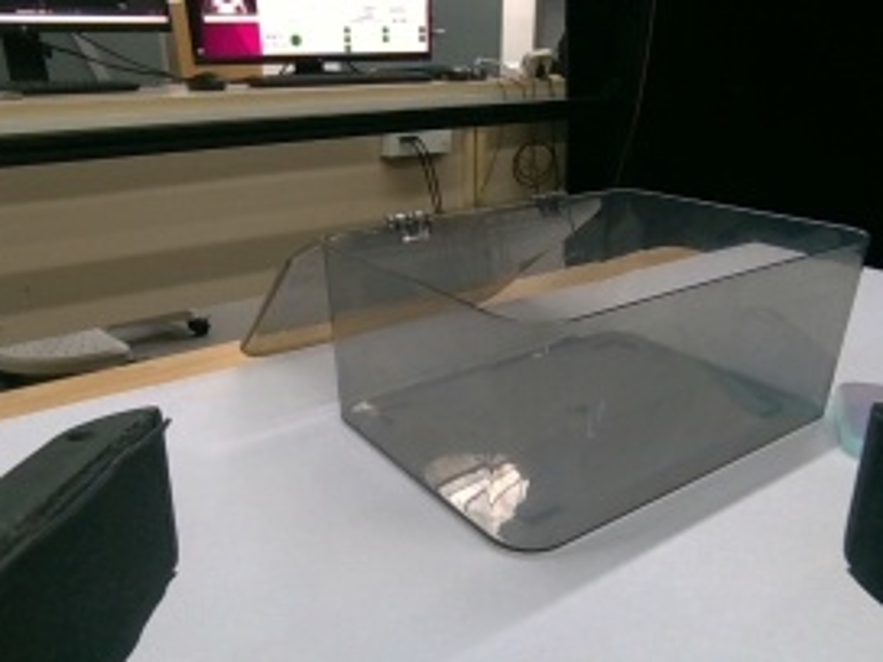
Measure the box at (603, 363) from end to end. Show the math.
Physical span ~ 25.3 cm
Edge pixels: (341, 407), (844, 323)
Span in pixels = sqrt((844 - 341)**2 + (407 - 323)**2) = 510 px
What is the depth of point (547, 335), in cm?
23.6
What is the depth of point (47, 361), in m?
1.827
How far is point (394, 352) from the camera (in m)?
0.308
